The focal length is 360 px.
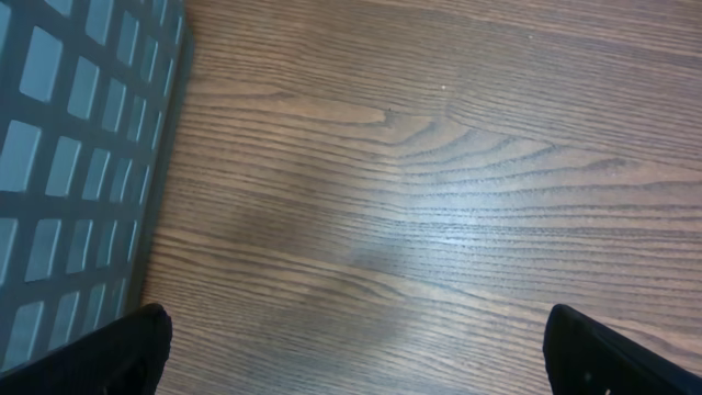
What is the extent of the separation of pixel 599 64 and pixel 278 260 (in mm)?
299

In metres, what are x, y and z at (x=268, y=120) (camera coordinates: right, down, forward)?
(-0.068, -0.063, 0.283)

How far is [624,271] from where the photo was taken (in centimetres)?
26.6

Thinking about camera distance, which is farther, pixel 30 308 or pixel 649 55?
pixel 649 55

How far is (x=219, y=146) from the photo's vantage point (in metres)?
0.282

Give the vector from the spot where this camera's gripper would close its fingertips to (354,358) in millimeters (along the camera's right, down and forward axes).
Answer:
(2, 85, 168)

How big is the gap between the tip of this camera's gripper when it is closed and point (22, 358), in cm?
15.4

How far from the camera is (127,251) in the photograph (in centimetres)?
22.4

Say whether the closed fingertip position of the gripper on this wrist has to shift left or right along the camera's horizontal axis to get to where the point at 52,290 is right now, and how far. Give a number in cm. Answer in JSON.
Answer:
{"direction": "left", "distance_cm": 13.7}

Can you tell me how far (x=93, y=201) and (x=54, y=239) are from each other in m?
0.028

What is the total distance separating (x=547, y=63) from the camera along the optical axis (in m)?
0.284

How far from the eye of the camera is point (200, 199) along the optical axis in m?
0.278

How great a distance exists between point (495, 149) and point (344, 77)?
132mm

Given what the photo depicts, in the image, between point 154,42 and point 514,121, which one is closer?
point 154,42

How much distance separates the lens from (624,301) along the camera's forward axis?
264 mm

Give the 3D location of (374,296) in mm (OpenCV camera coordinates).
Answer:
(16, 74, 268)

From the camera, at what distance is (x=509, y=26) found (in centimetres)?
28.7

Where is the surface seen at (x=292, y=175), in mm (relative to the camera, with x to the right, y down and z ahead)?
(-47, -19, 278)

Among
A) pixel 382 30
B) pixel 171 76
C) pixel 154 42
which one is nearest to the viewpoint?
pixel 154 42

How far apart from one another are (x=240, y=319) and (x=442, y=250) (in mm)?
161

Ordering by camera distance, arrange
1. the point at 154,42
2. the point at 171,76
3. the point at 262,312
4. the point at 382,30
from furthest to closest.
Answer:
the point at 382,30 > the point at 262,312 > the point at 171,76 > the point at 154,42

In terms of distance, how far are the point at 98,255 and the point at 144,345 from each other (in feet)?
0.461

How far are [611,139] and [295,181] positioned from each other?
24.9 cm

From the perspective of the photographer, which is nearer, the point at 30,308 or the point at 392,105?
the point at 30,308

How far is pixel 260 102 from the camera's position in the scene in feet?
0.935

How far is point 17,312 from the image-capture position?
0.144m

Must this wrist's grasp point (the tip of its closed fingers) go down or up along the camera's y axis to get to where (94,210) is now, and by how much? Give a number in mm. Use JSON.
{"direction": "up", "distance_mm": 28}
